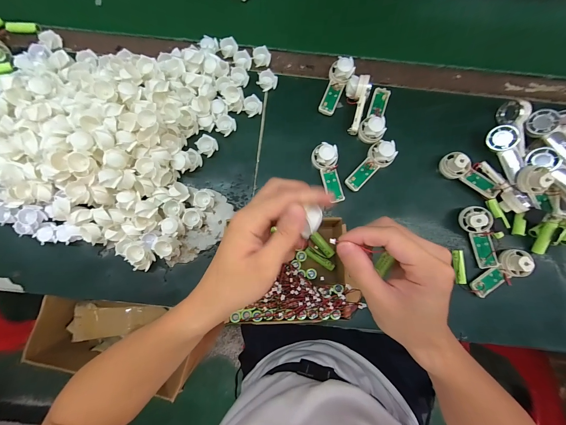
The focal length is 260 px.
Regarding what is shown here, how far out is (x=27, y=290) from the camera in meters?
0.379

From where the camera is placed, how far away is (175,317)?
0.222 metres

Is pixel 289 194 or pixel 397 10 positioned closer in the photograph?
pixel 289 194

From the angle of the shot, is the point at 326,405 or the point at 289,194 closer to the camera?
the point at 289,194

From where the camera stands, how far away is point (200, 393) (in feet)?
3.314

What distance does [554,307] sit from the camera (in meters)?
0.389

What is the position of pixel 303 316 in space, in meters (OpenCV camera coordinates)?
(0.027, 0.135, 0.332)

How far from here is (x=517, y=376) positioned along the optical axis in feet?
2.300

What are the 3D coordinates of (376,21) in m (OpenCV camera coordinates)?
(0.236, -0.480, 0.646)

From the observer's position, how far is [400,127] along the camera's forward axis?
1.509ft

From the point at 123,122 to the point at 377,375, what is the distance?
1.877 feet

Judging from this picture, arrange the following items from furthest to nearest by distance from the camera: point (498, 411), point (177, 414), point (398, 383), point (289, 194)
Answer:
point (177, 414) → point (398, 383) → point (498, 411) → point (289, 194)

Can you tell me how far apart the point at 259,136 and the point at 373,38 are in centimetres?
49.2

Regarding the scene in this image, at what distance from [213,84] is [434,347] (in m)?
0.443

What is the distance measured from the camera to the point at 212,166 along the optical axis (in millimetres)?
412

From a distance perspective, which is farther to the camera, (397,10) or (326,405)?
(397,10)

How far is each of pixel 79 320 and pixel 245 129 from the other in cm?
81.4

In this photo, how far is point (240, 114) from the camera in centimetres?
42.1

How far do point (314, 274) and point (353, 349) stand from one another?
250 millimetres

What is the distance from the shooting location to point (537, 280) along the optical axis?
1.296 ft

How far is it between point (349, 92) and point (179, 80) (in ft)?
0.887

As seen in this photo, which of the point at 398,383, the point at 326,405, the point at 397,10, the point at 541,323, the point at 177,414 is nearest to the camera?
the point at 326,405

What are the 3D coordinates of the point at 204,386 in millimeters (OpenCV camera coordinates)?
(-312, 694, 1025)
